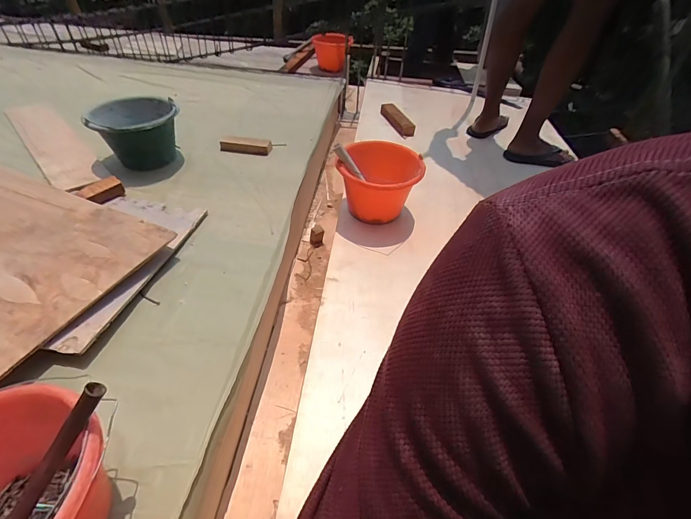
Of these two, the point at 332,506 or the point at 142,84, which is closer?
the point at 332,506

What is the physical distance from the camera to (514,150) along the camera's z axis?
134.2 centimetres

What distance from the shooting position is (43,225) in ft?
2.76

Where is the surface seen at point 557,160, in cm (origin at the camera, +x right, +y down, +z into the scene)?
(80.7, -37.8, 132.1)

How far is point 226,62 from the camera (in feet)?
6.59

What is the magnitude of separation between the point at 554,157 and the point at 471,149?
0.998ft

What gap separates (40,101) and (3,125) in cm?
18.9

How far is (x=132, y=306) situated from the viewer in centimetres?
74.5

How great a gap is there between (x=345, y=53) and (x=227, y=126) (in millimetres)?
1051

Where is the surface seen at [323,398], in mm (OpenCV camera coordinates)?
(-40, 253, 633)

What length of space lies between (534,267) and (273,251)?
828 millimetres

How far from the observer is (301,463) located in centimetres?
56.3

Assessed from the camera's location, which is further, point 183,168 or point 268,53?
point 268,53

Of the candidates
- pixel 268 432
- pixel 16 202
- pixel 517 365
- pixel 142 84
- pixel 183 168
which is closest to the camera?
pixel 517 365

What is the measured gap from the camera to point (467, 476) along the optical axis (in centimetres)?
13.4

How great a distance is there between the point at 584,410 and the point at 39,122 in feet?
5.91

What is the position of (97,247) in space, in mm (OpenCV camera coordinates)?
(-562, -27, 785)

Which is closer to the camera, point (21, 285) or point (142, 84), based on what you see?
point (21, 285)

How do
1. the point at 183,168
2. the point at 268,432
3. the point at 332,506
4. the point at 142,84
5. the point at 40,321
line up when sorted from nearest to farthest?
1. the point at 332,506
2. the point at 40,321
3. the point at 268,432
4. the point at 183,168
5. the point at 142,84

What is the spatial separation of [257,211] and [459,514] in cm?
96.8

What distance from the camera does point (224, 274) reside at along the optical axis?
33.34 inches

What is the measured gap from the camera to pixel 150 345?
68.2cm

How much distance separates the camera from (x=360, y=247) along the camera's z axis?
2.992 feet
